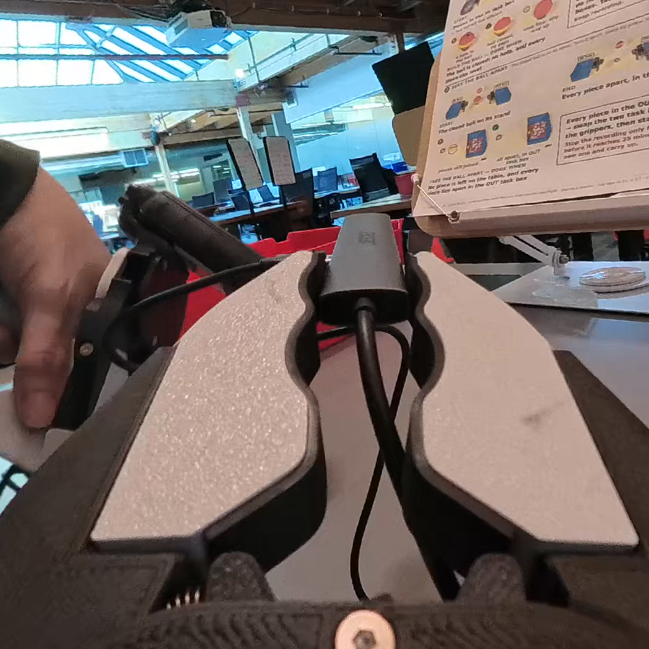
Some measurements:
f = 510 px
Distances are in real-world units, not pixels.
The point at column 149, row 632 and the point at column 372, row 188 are 197.2 inches apart.
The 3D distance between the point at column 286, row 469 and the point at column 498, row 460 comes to 1.2 inches.
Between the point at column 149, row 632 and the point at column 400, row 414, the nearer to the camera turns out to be the point at column 149, row 632.
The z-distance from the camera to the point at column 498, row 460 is 2.9 inches.
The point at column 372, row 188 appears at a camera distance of 190.6 inches.
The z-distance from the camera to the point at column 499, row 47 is 18.7 inches.
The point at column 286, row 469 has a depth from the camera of 2.9 inches.
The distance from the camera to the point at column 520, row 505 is 2.6 inches.
